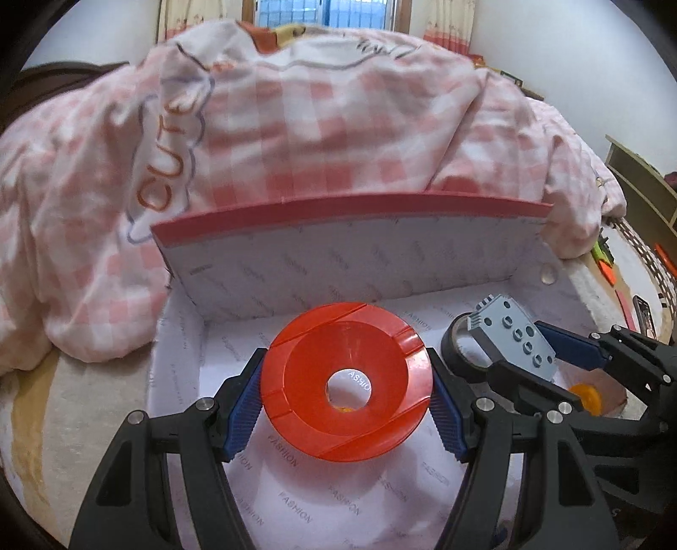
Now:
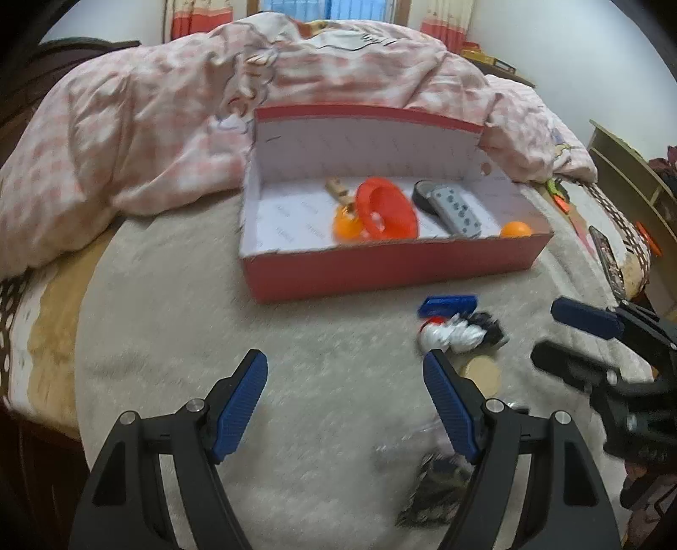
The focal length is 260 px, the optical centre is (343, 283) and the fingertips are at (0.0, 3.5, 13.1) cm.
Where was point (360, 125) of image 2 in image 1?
[355, 231]
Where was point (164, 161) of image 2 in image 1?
[73, 295]
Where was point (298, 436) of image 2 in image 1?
out of view
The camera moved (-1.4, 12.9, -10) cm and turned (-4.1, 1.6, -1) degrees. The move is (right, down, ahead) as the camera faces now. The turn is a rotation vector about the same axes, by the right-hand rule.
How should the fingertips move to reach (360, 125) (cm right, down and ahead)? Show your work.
In image 1: (355, 231)
Lens distortion: too large to triangulate
Depth by eye ≈ 23.8 cm
Right of the camera ≈ 1.8 cm
Down from the camera ≈ -16.8 cm
Offset = (right, down, depth) - fingertips = (1.8, -16.8, 23.8) - (0.0, 3.5, 13.1) = (1.8, -20.3, 10.7) cm
Between the fingers? no
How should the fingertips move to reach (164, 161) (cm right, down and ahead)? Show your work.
In image 1: (73, 295)
Lens distortion: too large to triangulate
Depth by eye ≈ 20.5 cm
Right of the camera ≈ -19.2 cm
Down from the camera ≈ -13.0 cm
Offset = (right, down, depth) - fingertips = (-19.2, -13.0, 20.5) - (0.0, 3.5, 13.1) = (-19.2, -16.5, 7.4) cm
Between the fingers? no
